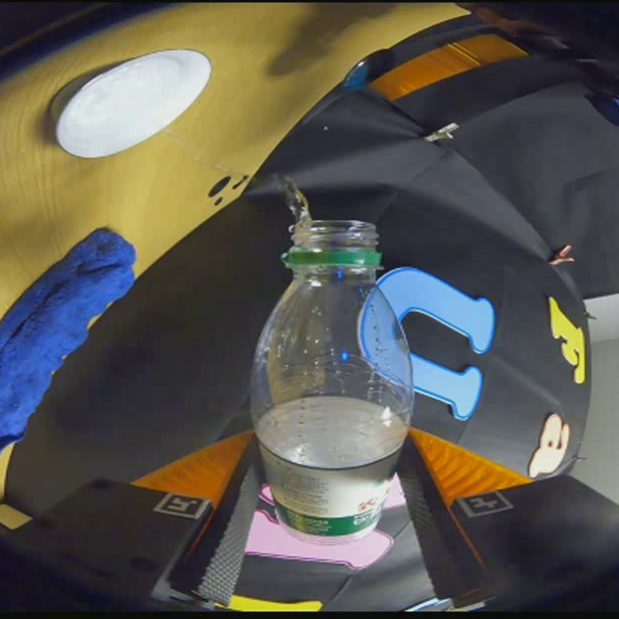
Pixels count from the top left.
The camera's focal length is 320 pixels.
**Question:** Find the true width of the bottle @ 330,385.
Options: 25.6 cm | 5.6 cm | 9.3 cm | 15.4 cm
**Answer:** 5.6 cm

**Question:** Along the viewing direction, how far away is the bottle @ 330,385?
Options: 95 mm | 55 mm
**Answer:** 95 mm

